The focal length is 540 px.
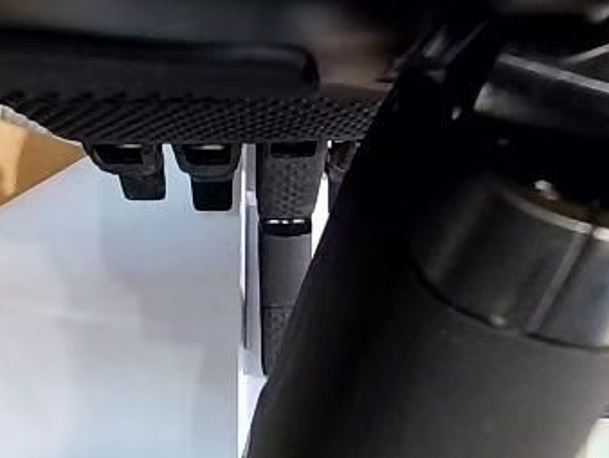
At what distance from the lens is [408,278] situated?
6.2 centimetres

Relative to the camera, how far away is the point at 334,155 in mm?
145

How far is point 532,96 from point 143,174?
0.125 meters

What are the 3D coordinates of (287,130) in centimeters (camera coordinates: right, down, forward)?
(-0.3, -1.7, 9.9)

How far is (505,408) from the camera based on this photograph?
0.208 ft

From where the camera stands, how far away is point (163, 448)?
0.692ft

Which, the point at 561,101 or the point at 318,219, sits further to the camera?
the point at 318,219

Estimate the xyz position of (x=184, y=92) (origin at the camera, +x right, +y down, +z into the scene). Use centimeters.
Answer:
(-1.6, -1.8, 7.1)

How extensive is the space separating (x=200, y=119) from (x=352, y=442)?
5.6 centimetres

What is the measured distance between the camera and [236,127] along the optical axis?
0.095m

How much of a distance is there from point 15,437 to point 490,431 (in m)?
0.343

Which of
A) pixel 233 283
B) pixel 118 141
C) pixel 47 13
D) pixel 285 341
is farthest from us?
pixel 233 283

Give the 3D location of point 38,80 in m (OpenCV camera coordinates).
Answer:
(-0.034, -0.019, 0.069)

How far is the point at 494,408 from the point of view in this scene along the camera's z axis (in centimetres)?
6.3

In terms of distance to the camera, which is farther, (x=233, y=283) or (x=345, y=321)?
(x=233, y=283)

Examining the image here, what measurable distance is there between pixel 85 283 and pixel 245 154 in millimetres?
135

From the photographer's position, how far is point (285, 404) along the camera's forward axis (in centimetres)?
7.5

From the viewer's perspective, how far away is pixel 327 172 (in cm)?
15.2

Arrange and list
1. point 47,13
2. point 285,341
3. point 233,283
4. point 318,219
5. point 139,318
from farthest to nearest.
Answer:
point 139,318
point 233,283
point 318,219
point 285,341
point 47,13

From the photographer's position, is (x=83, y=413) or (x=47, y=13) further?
(x=83, y=413)

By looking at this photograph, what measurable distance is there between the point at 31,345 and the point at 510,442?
319 millimetres

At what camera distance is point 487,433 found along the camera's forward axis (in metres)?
0.065

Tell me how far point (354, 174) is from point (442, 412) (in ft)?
0.098
